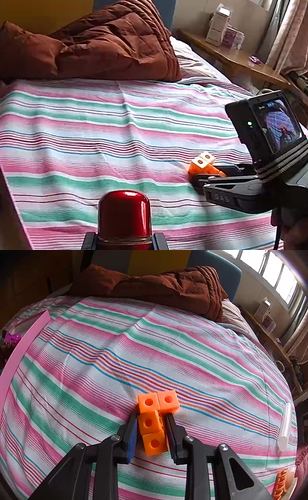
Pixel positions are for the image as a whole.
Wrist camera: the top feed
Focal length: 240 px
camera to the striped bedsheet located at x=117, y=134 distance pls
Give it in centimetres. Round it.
35 centimetres.
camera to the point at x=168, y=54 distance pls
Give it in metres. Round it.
0.60 metres.
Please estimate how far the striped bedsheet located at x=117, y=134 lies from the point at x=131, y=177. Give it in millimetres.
87 millimetres.
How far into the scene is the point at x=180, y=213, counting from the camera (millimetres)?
256 millimetres.
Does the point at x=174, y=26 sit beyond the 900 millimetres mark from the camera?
Yes.
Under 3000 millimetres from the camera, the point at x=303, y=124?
Yes.
